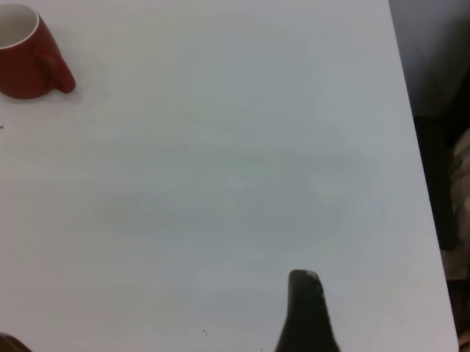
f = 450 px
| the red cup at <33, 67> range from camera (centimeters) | 52.9 |
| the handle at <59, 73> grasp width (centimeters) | 2.6 |
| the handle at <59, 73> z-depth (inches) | 21.2 |
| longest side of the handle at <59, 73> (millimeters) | 58 |
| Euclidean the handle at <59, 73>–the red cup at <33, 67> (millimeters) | 29 |
